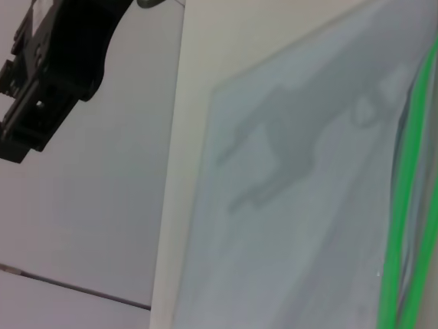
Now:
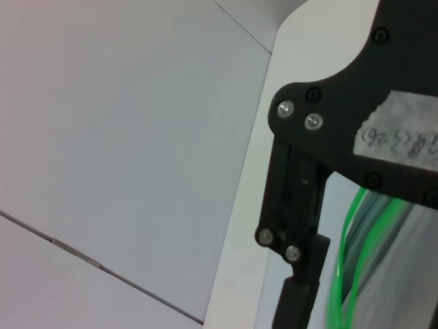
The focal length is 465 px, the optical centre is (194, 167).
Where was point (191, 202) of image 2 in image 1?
[118, 182]
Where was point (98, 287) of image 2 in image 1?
[25, 296]
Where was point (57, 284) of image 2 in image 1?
out of view
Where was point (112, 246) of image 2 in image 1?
[34, 247]
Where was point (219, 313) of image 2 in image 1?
[166, 294]
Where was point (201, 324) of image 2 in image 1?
[148, 309]
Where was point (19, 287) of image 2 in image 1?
out of view
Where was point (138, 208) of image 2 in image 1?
[58, 199]
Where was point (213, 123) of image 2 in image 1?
[130, 92]
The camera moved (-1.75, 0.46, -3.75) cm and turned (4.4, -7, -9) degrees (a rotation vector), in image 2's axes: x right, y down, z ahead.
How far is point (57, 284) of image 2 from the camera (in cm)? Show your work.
Match in image 1: out of view, so can't triangulate
Depth by eye ≈ 37.4 cm
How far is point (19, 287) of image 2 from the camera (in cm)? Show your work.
Match in image 1: out of view, so can't triangulate
Depth by eye ≈ 35.6 cm
